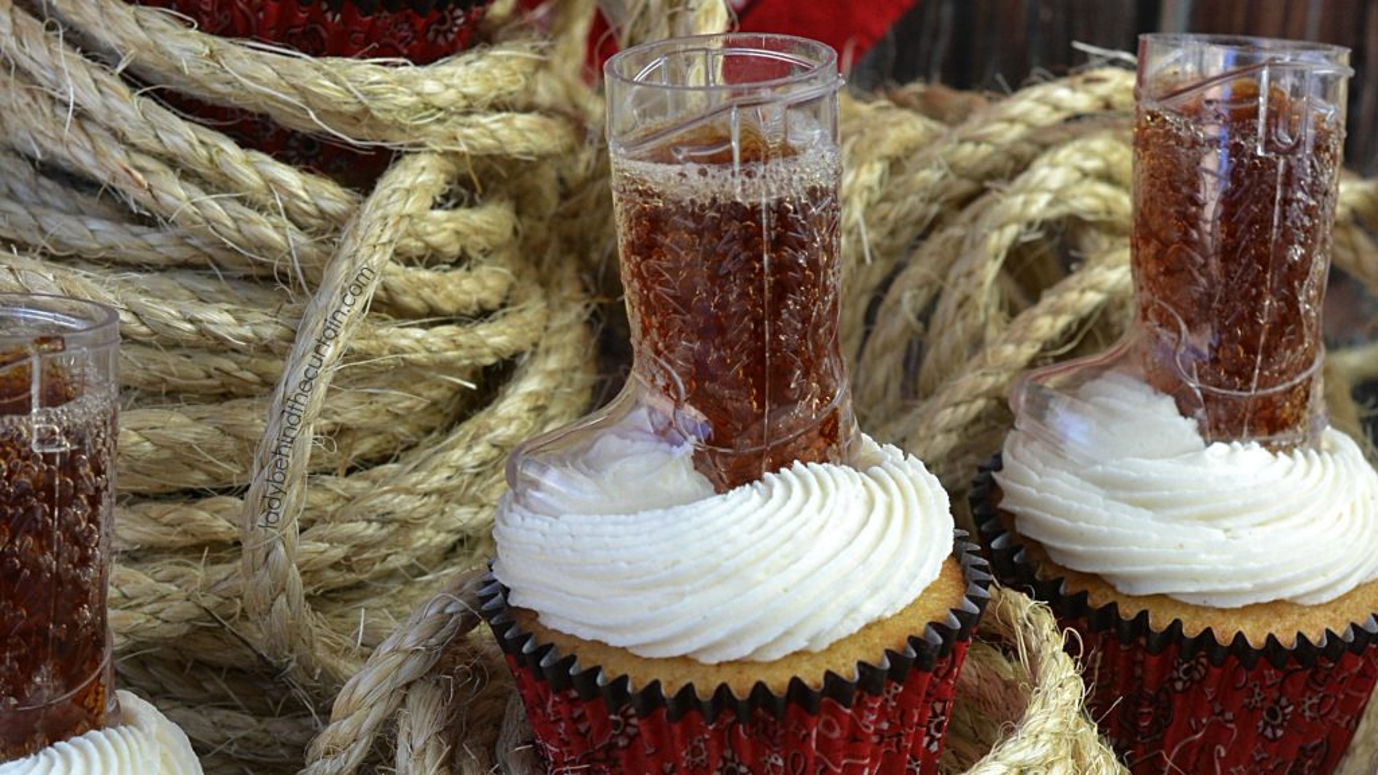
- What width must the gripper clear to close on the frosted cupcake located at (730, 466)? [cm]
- 5.9cm
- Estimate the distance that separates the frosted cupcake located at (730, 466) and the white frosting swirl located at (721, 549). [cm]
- 1.9cm
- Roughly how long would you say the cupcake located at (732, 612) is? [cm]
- 6.9cm
